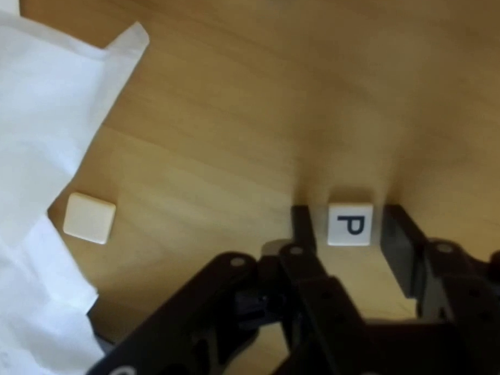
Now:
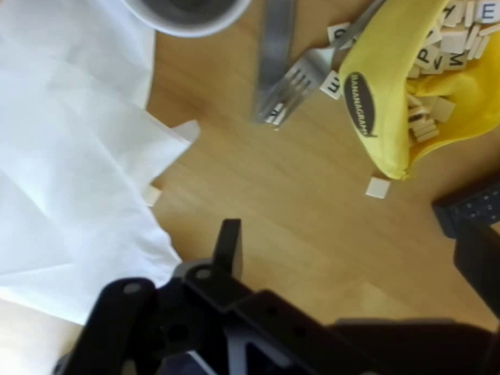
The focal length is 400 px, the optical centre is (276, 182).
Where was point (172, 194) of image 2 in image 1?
[141, 208]
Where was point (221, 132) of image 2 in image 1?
[203, 39]
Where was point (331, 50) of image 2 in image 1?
out of view
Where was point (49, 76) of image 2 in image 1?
out of view
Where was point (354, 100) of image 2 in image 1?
out of view
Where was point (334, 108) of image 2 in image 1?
out of view
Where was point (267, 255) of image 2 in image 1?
[376, 302]
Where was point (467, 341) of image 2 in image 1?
on the gripper
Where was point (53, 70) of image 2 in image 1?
out of view
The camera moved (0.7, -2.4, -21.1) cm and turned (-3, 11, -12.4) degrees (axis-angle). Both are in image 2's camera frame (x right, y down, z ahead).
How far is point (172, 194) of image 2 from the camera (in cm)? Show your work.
Match in image 1: (141, 208)
Lens distortion: small
Corrected for the turn = (141, 208) rotated by (3, -11, 12.4) degrees = (49, 147)
Disparity in x = 49 - 172 = -123 px
Pixels from centre = 49 - 276 = -227 px
Depth = (focal length · move right - pixels from centre · move ahead) / disparity = (400 · 0.7 - (-227) · (-21.1)) / (-123) = (280 - 4789.7) / (-123) = -4509.7 / (-123) = 36.7 cm
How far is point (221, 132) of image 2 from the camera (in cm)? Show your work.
Match in image 1: (203, 39)
Lens distortion: small
Corrected for the turn = (203, 39) rotated by (3, -11, 12.4) degrees = (156, -15)
Disparity in y = -15 - 132 = -147 px
Pixels from centre = -15 - 182 = -197 px
Depth = (focal length · move down - pixels from centre · move ahead) / disparity = (400 · (-2.4) - (-197) · (-21.1)) / (-147) = (-960 - 4156.7) / (-147) = -5116.7 / (-147) = 34.8 cm
